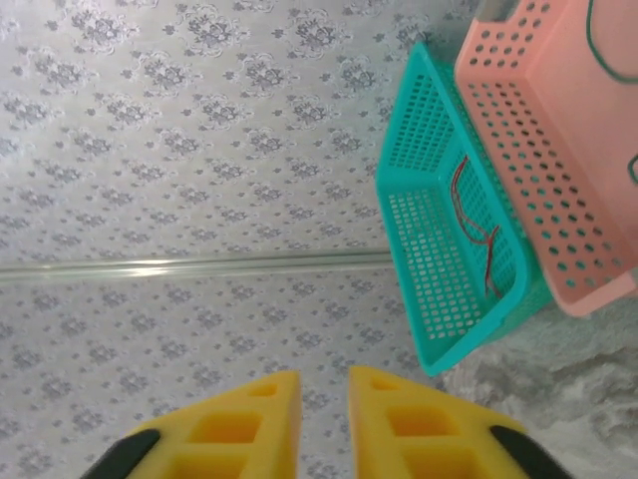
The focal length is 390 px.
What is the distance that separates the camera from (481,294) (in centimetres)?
53.3

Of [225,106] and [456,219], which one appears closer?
[225,106]

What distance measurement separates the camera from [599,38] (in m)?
0.34

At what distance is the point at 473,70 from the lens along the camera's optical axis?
0.42 meters

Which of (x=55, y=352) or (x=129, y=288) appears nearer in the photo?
(x=55, y=352)

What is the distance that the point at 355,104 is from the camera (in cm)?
57.5

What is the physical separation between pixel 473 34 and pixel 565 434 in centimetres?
42.1

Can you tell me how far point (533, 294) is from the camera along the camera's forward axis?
1.108ft

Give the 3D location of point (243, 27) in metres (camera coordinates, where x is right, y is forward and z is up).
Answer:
(-0.093, 0.469, 0.258)

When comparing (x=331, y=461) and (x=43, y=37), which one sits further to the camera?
(x=331, y=461)

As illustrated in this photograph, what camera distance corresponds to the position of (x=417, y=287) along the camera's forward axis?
553 millimetres

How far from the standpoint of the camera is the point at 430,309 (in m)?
0.53

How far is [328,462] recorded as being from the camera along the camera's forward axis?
65.0 centimetres

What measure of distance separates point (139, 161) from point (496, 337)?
57.8 centimetres

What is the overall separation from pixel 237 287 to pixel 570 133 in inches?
25.71

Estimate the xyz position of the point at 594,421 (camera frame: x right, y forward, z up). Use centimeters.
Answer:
(25.8, 36.2, -17.1)

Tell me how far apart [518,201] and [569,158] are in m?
0.09
